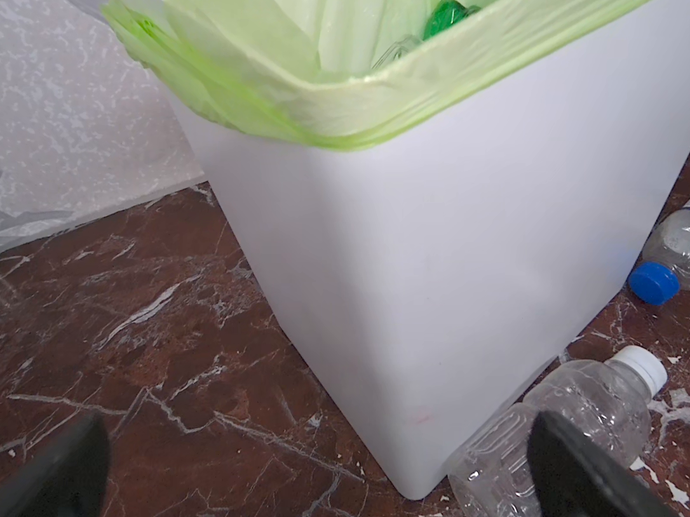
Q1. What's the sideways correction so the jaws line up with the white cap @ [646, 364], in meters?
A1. 0.227 meters right

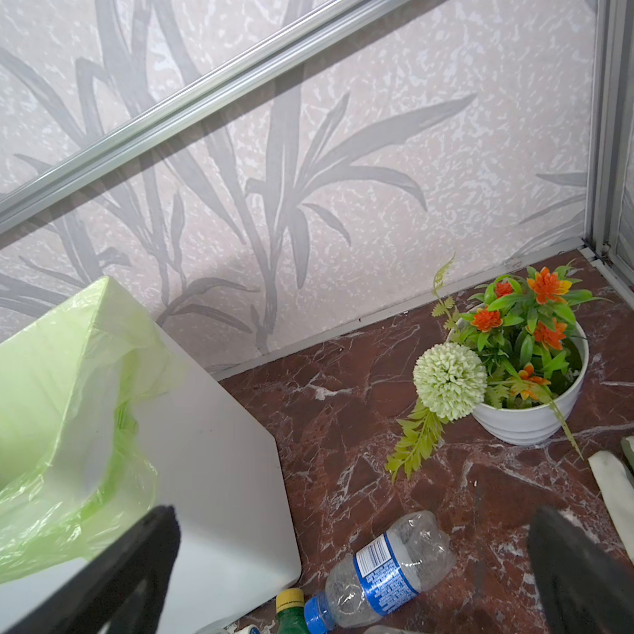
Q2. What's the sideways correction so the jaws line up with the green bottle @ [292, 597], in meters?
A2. 0.055 meters left

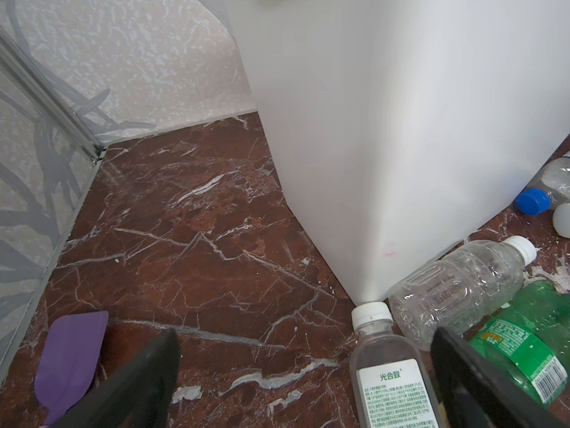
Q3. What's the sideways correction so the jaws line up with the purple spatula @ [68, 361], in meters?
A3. 0.264 meters left

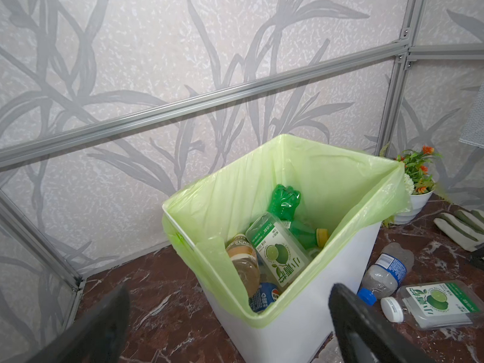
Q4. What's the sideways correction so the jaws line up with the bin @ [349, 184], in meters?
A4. 0.205 meters right

